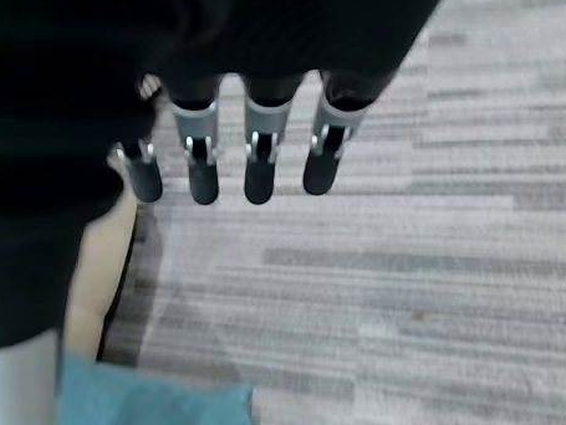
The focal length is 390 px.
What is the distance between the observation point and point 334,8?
0.074m

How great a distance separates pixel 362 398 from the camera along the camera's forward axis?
1.849 ft

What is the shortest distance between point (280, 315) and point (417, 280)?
0.726 ft

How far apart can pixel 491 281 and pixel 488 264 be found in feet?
0.092

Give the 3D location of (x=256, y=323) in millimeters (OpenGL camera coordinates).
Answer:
(-43, -185, -635)

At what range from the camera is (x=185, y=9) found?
0.062m

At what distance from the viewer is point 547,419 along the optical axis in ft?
1.743

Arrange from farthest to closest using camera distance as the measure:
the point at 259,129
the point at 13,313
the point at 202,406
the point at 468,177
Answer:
the point at 468,177, the point at 202,406, the point at 259,129, the point at 13,313

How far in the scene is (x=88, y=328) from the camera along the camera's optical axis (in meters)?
0.639

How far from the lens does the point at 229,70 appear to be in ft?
0.274

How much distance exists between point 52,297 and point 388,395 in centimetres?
58.4

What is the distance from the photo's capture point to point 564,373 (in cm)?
55.6

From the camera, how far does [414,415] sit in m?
0.548

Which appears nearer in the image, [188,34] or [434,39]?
[188,34]

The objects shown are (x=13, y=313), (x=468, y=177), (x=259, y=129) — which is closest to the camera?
(x=13, y=313)

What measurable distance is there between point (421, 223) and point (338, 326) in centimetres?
22.1

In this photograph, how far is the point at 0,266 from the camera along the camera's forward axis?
0.062m

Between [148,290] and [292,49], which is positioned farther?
[148,290]

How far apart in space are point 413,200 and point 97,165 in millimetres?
686

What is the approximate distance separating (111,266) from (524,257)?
2.263 feet

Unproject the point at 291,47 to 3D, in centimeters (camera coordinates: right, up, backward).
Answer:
(0.1, 3.1, -8.0)

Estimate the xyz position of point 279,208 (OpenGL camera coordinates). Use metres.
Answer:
(-0.008, 0.007, -0.736)

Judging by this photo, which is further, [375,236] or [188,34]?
[375,236]
